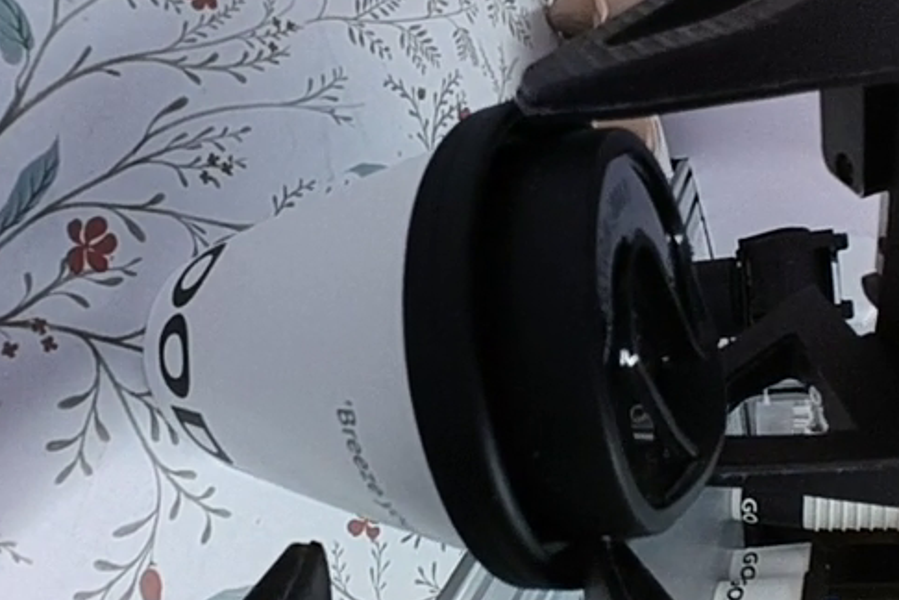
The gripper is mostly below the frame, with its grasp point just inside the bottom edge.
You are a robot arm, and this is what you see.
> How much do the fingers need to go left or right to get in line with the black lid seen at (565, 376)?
Right 0.5 inches.
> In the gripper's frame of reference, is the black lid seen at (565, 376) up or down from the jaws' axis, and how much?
Up 1.6 inches.
